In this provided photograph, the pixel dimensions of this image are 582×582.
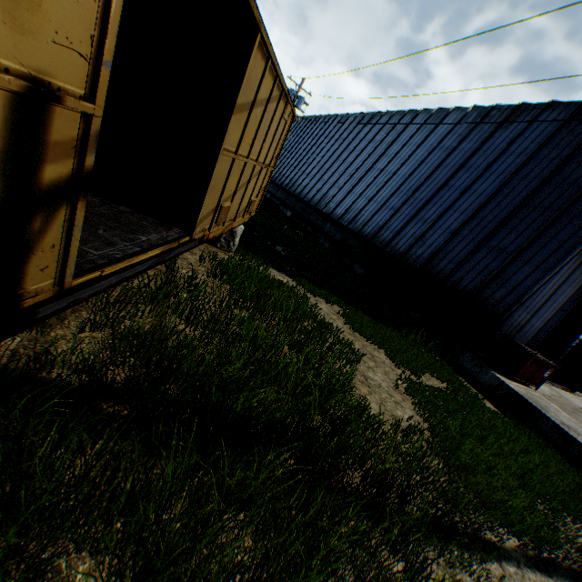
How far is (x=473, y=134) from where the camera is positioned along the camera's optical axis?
15.9 metres

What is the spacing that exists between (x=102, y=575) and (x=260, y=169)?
25.4ft

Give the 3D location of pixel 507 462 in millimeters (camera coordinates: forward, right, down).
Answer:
(5500, 4099, 3240)

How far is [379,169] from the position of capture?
20.6 meters

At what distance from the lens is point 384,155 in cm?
2105

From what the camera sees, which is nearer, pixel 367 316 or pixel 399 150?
pixel 367 316

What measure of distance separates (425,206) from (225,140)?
1417 cm

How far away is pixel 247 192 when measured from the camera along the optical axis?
7.48 meters

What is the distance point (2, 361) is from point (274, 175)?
37.1 meters

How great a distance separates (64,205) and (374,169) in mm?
21982

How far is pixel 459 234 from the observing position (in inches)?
525

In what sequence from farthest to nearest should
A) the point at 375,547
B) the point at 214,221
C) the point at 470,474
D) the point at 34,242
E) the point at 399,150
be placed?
the point at 399,150 → the point at 214,221 → the point at 470,474 → the point at 375,547 → the point at 34,242

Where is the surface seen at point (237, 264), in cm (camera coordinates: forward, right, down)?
(701, -128, -65)

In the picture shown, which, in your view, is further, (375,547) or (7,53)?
(375,547)

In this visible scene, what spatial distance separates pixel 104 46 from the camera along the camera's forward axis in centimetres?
185

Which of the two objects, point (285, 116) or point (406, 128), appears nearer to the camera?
point (285, 116)

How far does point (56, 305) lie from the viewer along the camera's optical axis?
2389 millimetres

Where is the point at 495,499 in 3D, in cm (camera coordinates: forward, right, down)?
(425, 298, 305)

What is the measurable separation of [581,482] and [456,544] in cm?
594

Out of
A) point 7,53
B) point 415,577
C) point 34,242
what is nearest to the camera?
point 7,53

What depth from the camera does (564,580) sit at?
3758mm

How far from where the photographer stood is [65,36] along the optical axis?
64.6 inches

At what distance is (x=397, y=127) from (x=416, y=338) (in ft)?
60.3
